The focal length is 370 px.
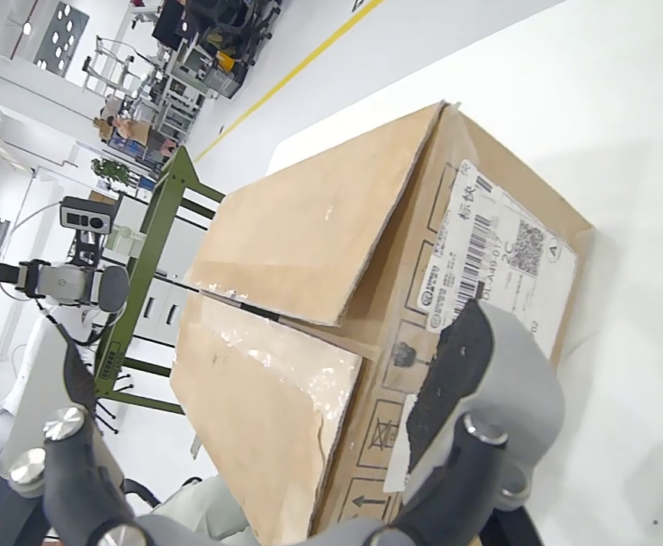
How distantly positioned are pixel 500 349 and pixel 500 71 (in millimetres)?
382

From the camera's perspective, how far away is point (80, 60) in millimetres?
5325

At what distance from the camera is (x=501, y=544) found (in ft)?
0.251

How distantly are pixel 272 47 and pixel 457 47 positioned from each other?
2.634 metres

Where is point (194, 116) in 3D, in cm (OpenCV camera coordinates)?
(-192.9, -220.5, 500.9)

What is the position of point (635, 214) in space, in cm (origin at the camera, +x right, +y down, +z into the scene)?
(19.3, -3.7, 25.5)

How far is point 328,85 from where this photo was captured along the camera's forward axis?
2.213 m

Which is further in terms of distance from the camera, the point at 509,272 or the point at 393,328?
the point at 509,272

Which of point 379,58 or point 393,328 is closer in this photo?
point 393,328

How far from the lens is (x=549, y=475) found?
240 millimetres

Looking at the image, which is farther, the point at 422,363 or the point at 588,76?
the point at 588,76

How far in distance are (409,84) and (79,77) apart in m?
6.890

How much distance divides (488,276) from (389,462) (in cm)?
10.7

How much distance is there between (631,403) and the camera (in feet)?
0.728

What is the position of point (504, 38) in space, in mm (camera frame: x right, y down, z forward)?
(167, -228, 385)

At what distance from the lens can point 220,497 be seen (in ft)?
2.466

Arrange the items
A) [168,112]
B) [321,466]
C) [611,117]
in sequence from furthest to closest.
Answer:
[168,112]
[611,117]
[321,466]

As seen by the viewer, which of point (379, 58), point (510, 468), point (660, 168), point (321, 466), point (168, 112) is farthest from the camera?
point (168, 112)

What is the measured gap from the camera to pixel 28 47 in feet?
16.887

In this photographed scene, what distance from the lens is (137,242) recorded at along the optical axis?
0.981 meters

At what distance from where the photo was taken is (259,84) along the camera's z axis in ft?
11.125

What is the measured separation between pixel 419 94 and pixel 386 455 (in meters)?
0.427

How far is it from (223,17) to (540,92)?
155.88 inches
